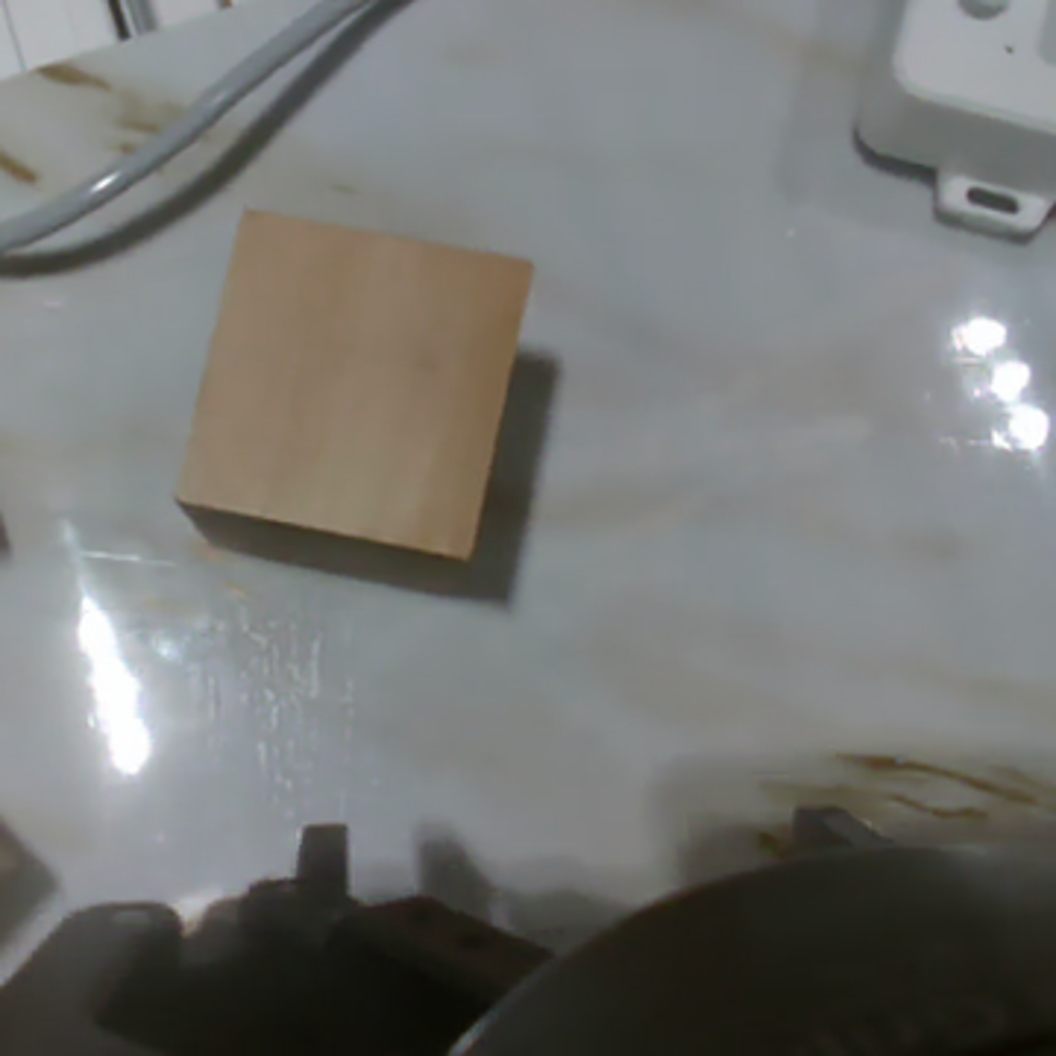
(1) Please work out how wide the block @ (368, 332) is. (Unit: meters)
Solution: Approx. 0.056 m.
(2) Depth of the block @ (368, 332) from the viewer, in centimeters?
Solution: Approx. 25.5 cm.
